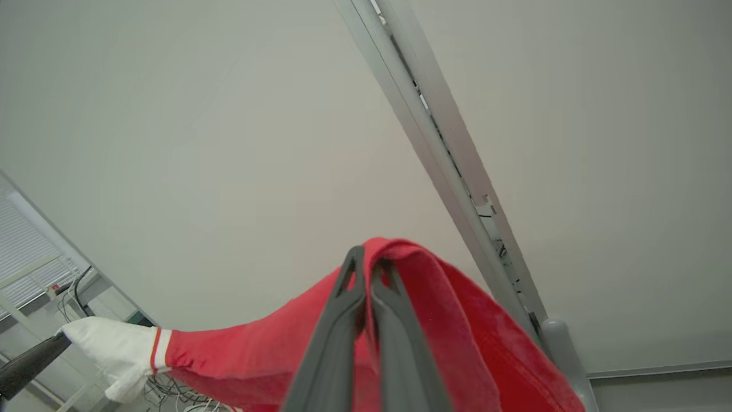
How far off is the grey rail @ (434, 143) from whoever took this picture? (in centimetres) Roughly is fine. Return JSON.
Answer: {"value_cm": 38}
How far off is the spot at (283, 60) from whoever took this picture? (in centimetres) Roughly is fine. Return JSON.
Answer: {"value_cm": 39}
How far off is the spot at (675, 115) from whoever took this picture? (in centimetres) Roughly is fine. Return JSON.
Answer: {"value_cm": 28}
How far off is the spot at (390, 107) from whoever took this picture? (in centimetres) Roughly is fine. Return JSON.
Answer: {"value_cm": 37}
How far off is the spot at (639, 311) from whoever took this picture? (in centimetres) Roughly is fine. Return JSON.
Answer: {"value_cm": 40}
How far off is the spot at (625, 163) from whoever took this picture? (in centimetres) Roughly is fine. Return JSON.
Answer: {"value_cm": 32}
